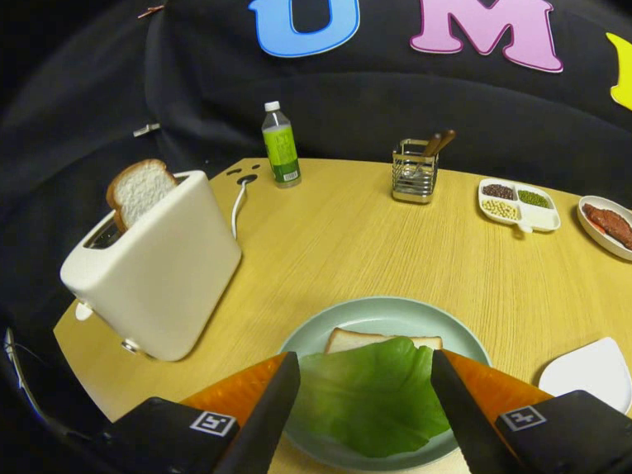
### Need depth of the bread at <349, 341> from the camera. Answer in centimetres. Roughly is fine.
24 centimetres.

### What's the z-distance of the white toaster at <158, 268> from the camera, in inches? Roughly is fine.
10 inches.

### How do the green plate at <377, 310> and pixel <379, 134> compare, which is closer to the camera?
The green plate at <377, 310>.

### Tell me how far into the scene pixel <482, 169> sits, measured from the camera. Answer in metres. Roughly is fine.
0.57 metres.

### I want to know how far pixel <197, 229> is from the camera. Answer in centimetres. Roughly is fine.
30 centimetres.

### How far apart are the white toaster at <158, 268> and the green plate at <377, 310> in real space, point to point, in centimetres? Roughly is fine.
24 centimetres.

